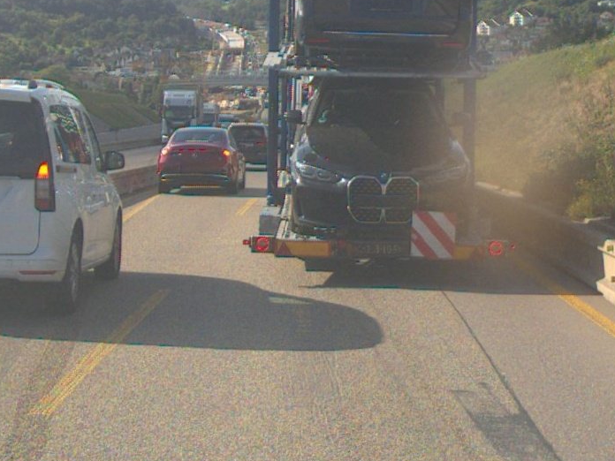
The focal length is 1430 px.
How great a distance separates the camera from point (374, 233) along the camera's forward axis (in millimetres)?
15409

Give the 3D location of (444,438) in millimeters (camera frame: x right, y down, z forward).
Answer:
(679, 982, 7153)

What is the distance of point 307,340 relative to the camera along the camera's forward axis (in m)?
10.4

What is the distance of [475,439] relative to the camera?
7.13 m

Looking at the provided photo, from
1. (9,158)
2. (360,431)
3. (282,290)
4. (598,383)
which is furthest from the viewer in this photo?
(282,290)

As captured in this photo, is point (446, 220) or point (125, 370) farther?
point (446, 220)

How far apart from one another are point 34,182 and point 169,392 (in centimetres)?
289

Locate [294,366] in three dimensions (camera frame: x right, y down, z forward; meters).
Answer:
(-0.08, 0.83, 9.24)

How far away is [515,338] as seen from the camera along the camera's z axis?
10.4 meters

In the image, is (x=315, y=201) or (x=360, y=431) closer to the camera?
(x=360, y=431)

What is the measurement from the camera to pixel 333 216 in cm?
1409

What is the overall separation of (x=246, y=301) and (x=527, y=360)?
3.88 m

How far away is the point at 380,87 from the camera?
50.8 feet

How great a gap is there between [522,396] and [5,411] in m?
2.89

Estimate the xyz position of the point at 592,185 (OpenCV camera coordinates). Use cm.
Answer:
(479, -73, 2384)

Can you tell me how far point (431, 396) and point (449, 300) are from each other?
4916 millimetres

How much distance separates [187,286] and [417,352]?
4.44 meters

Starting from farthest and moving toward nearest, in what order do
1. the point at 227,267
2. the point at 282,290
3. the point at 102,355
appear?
the point at 227,267, the point at 282,290, the point at 102,355

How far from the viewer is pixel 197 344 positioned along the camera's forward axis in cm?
1012

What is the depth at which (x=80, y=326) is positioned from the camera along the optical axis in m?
11.1

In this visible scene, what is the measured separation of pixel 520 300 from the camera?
12.6 meters

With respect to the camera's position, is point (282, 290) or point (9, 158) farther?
point (282, 290)

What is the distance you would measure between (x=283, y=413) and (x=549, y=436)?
4.81ft
